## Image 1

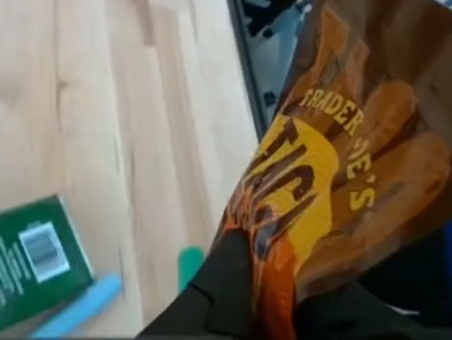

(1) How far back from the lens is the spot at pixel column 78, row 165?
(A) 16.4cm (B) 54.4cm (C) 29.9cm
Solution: C
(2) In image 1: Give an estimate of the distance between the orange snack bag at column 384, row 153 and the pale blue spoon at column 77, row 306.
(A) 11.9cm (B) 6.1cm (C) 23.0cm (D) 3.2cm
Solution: C
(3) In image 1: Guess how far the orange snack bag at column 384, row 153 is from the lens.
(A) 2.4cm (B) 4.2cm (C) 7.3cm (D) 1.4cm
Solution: C
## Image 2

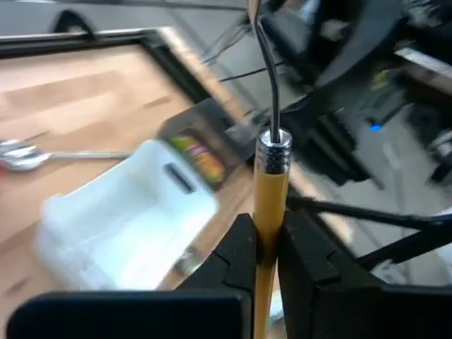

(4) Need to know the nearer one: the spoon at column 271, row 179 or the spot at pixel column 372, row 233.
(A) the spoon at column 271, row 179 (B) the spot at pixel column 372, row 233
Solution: A
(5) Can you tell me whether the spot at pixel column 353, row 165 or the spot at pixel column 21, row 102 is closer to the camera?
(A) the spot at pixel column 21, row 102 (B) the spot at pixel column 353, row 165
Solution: A
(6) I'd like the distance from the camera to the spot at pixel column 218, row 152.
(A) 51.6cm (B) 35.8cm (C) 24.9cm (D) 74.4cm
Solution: A
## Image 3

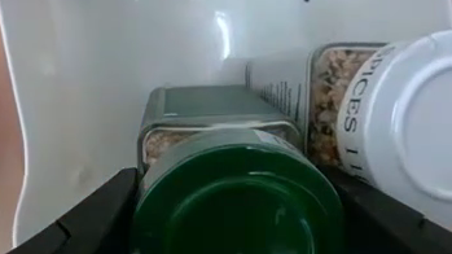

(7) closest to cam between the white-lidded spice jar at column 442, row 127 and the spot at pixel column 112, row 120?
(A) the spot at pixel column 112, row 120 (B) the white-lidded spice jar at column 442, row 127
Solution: B
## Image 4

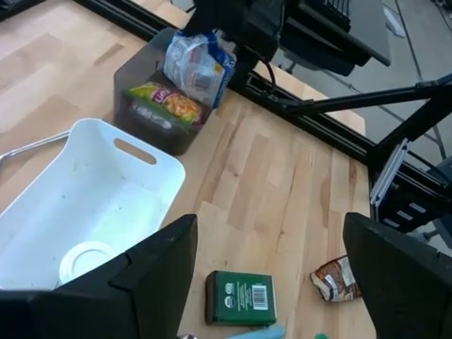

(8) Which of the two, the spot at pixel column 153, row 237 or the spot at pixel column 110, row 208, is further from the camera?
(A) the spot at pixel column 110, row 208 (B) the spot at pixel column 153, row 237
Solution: A
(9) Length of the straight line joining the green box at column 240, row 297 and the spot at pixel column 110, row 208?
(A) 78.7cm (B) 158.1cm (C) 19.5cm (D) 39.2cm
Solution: C
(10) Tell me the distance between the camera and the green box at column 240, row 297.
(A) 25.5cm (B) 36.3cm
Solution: B
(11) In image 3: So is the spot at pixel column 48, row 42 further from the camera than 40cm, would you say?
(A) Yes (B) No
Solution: B
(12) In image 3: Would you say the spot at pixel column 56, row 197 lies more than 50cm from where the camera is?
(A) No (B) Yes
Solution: A
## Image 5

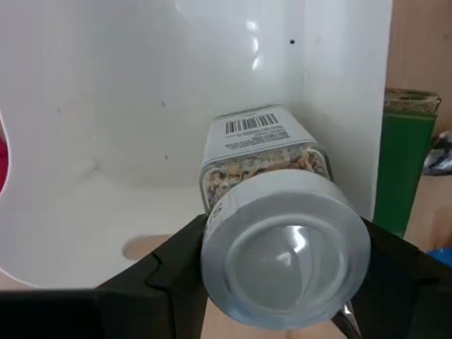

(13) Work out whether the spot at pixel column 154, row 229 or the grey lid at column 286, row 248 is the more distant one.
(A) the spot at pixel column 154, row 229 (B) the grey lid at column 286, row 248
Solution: A
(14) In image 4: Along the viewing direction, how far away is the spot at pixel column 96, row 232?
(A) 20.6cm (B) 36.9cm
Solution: B
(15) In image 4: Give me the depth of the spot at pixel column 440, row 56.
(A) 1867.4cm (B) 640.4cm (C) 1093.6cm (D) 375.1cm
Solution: D
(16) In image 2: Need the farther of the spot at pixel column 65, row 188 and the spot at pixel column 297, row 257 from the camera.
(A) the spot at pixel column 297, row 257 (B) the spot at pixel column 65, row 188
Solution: B
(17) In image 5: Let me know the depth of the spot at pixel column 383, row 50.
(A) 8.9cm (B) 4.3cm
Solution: A
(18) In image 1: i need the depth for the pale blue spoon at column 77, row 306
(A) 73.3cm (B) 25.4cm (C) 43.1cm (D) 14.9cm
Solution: B
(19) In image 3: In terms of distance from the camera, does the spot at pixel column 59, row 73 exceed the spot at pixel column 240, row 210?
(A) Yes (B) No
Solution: A
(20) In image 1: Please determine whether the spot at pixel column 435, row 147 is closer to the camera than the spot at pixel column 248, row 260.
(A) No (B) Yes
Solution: B
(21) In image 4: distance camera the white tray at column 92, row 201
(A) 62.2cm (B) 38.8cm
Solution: B
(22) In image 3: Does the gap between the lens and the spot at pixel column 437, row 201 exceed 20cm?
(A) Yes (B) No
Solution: B
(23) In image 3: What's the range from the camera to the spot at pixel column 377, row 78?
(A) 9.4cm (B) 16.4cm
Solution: A
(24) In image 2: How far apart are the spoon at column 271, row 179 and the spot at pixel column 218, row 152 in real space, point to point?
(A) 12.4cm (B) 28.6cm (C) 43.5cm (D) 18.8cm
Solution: C
